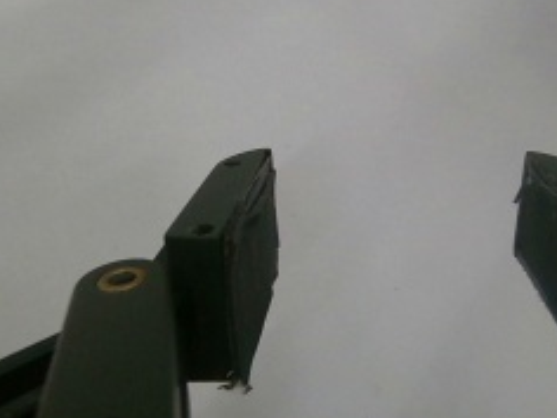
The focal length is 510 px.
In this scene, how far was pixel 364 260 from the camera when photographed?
0.181m

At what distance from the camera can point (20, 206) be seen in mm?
173

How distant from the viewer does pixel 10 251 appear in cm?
16.7

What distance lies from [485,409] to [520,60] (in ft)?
0.559

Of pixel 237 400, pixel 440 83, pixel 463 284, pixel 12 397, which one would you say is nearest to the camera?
pixel 12 397

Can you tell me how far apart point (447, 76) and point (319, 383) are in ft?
0.486

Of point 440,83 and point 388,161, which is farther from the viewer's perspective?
point 440,83

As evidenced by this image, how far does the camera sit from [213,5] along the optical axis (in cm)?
22.1

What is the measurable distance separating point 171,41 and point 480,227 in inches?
5.62

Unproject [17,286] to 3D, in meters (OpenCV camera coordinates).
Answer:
(-0.074, 0.022, 0.162)

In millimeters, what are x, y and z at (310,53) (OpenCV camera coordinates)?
(14, -67, 219)

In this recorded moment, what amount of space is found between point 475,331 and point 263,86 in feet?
0.408

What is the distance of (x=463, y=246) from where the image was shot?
19.0cm

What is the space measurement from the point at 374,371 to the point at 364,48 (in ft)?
0.457

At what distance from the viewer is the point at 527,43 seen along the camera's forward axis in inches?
9.71

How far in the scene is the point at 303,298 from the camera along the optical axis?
0.172 meters

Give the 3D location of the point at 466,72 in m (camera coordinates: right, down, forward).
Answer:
(0.089, -0.065, 0.230)

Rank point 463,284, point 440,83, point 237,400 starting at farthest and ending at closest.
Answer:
1. point 440,83
2. point 463,284
3. point 237,400

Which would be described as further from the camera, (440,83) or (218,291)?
(440,83)

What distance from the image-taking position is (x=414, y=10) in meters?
0.241

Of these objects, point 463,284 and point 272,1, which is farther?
point 272,1

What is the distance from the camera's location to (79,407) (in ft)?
0.192

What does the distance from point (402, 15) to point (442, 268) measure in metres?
0.128
